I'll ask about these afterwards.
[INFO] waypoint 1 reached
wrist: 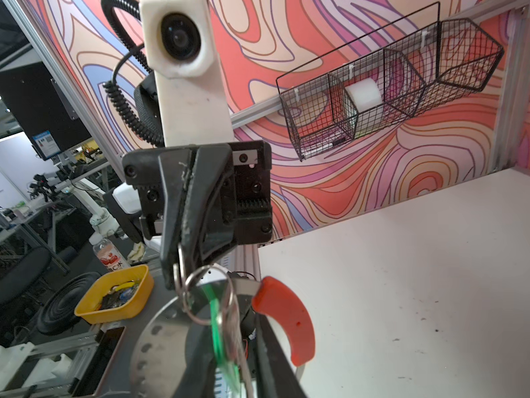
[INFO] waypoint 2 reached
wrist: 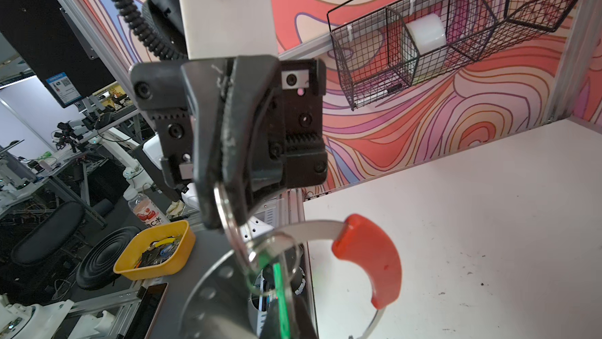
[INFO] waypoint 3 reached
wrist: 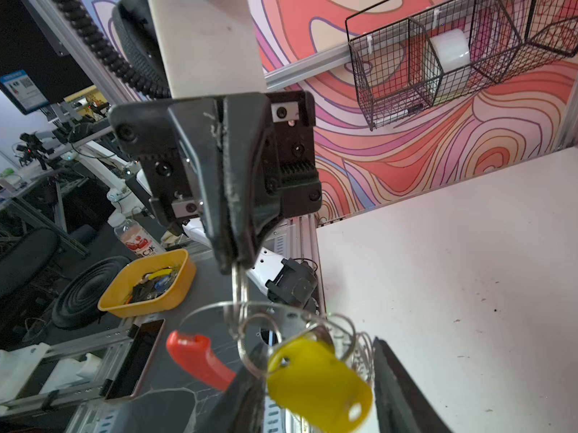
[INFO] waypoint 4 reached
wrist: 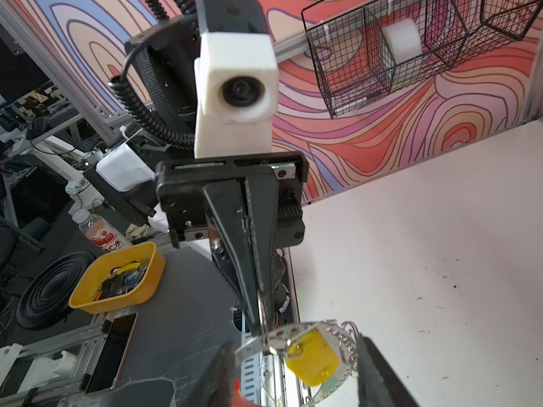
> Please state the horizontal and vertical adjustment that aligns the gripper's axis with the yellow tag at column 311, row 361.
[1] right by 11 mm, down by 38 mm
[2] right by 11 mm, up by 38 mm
1
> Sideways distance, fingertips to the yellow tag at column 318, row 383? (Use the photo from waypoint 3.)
Right by 2 mm
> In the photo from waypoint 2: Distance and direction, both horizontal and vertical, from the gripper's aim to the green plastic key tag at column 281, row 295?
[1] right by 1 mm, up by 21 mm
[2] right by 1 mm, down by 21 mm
1
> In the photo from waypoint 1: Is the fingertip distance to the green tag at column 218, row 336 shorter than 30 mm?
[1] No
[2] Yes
2
